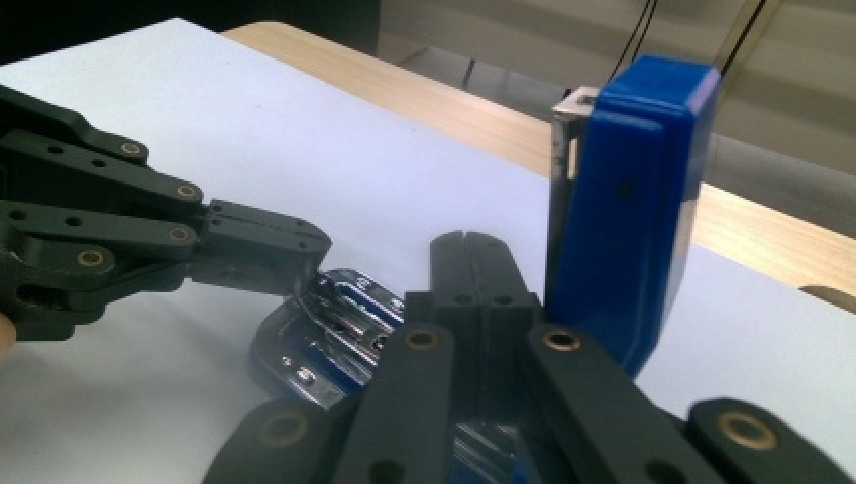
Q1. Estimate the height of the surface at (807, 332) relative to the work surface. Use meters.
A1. 0.000 meters.

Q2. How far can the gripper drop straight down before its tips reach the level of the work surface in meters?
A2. 0.074 meters.

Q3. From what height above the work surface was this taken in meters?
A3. 0.157 meters.

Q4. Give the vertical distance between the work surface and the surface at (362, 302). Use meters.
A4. 0.018 meters.

